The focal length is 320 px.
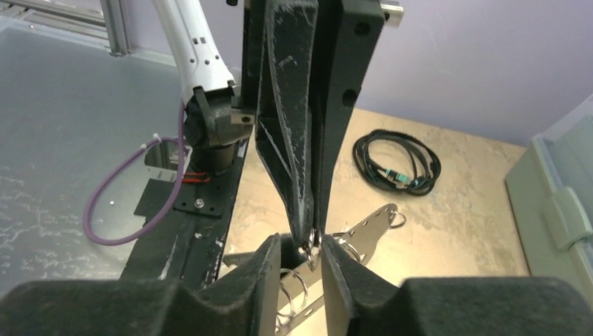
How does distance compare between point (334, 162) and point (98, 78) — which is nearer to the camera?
point (334, 162)

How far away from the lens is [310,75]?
0.535ft

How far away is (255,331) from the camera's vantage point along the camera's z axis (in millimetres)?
79

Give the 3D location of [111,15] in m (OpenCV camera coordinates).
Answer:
(-0.355, -0.294, 0.621)

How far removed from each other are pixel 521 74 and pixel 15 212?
0.933m

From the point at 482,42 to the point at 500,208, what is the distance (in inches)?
13.43

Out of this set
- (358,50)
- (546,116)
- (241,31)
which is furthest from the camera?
(546,116)

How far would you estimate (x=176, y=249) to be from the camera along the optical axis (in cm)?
42.0

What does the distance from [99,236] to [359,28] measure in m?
0.414

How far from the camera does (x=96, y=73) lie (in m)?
0.613

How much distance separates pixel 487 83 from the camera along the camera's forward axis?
0.704m

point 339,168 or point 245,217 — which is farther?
point 339,168

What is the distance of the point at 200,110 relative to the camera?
15.83 inches

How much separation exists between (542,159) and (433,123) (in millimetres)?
266

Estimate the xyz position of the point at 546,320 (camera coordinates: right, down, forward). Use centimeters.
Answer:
(2.5, 1.5, 3.0)

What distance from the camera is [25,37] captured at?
25.21 inches

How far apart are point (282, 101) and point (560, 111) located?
87.9 cm

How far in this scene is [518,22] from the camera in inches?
24.02

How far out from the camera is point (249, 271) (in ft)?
0.302

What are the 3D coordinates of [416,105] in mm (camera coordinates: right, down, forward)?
(286, -149, 748)

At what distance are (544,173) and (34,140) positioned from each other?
2.725 ft

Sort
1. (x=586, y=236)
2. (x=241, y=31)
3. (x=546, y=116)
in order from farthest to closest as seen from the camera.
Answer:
(x=546, y=116)
(x=241, y=31)
(x=586, y=236)

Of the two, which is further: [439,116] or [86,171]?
[439,116]
